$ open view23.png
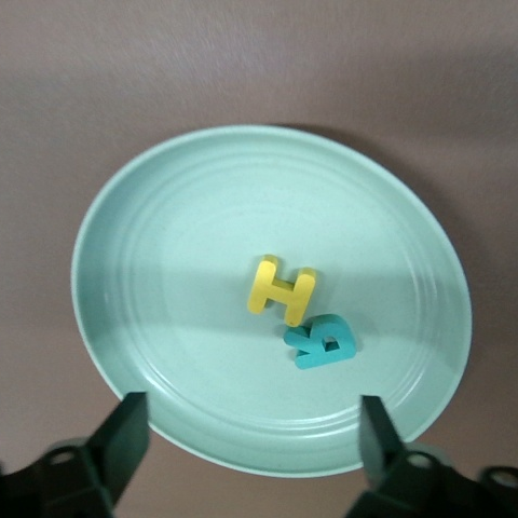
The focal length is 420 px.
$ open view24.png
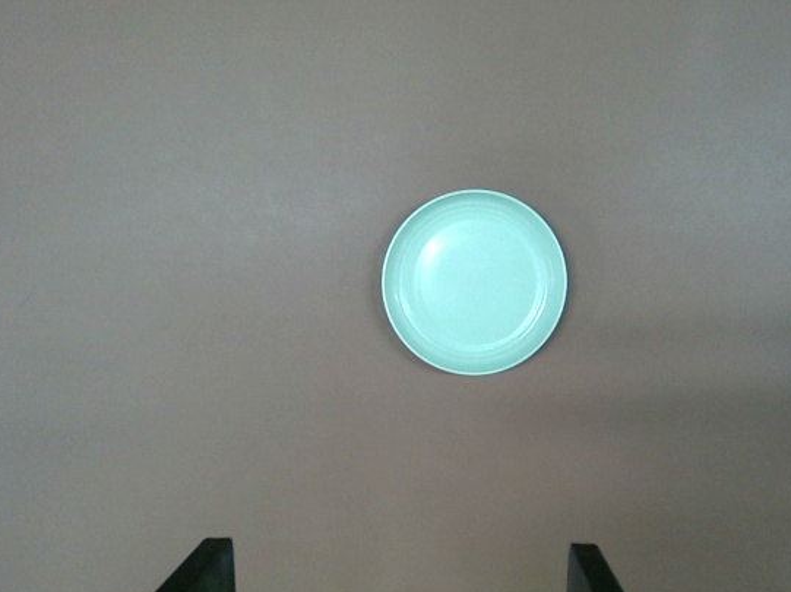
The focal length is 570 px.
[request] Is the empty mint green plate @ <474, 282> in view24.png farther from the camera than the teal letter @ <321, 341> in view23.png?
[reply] Yes.
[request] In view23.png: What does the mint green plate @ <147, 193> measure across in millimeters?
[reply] 195 mm.
